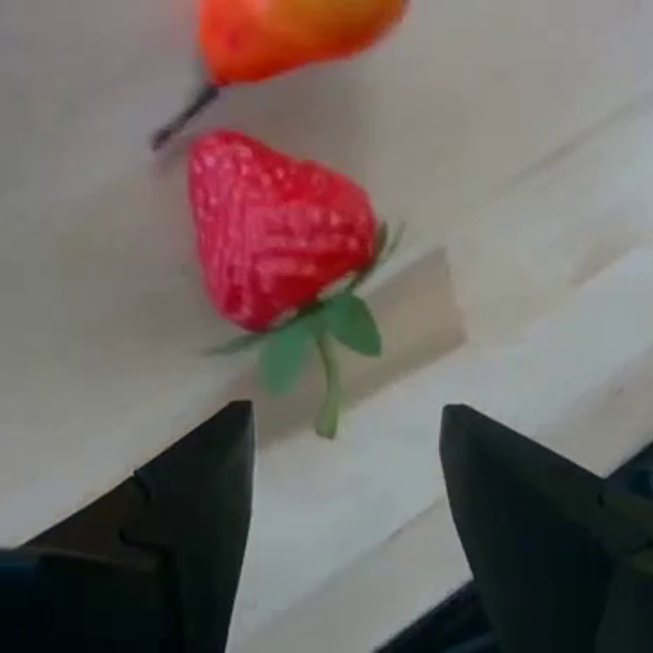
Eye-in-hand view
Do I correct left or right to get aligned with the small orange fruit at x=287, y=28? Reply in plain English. For the small orange fruit at x=287, y=28, it's left.
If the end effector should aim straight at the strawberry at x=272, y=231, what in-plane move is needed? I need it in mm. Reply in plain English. Approximately 13 mm to the left and 39 mm up.
